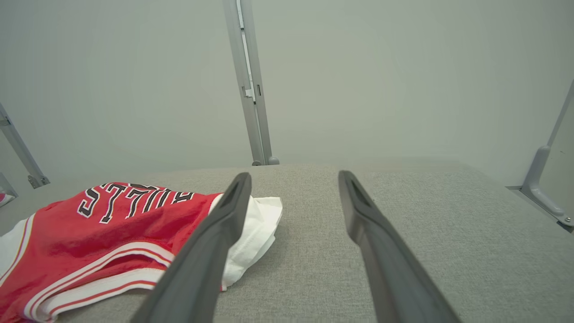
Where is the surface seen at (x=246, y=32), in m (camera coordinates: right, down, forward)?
(-0.119, -0.379, 0.641)

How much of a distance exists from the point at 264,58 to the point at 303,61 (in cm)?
11.7

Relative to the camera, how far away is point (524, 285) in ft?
0.669

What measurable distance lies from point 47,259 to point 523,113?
3.661 ft

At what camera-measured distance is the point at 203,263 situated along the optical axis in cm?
6.6

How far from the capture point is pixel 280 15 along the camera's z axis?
2.017ft

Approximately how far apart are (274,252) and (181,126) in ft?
2.183

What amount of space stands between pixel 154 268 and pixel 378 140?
70.0cm

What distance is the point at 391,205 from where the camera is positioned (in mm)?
323

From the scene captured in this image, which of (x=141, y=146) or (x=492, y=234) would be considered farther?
(x=141, y=146)

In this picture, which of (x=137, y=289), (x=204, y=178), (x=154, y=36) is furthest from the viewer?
(x=154, y=36)

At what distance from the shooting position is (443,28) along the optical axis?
585 millimetres

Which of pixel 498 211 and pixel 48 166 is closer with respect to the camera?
pixel 498 211

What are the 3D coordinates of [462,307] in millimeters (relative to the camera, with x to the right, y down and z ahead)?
(157, 131, 193)

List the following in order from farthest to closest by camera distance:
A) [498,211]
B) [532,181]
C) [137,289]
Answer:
[532,181] → [498,211] → [137,289]

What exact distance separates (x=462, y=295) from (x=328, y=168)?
28.8 cm

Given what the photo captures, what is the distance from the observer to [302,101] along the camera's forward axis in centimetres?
71.4

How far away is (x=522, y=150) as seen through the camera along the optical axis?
0.695 m

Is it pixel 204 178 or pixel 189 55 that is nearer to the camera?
pixel 204 178

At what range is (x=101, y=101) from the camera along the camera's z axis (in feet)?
2.488

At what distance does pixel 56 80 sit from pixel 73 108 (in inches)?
4.12

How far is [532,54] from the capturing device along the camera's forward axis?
0.578 meters

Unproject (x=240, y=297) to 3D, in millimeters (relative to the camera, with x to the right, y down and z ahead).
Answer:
(-47, 136, 222)
